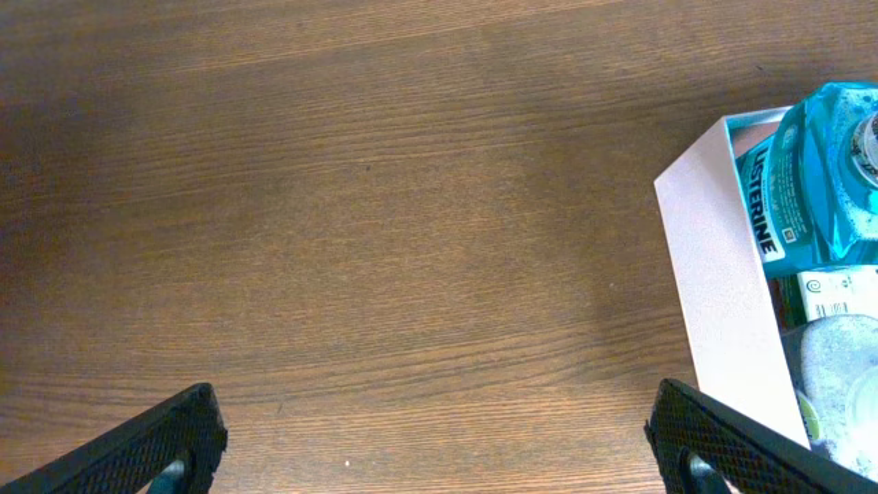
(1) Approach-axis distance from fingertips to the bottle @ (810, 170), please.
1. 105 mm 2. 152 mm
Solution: 1. 105 mm
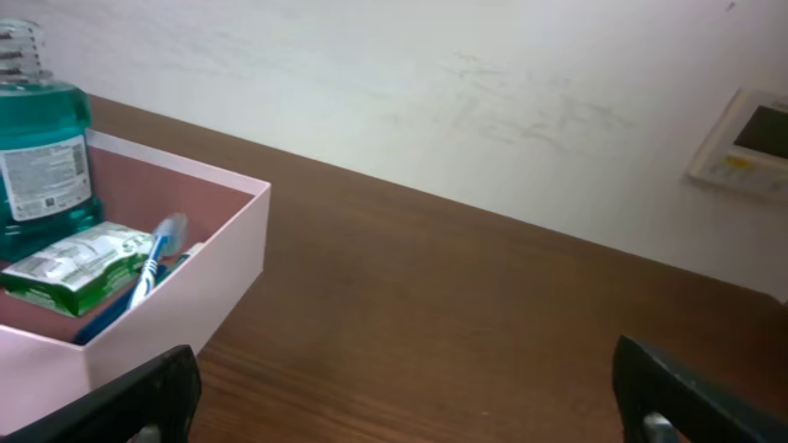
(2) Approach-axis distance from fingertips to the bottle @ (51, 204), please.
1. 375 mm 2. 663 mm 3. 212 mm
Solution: 3. 212 mm
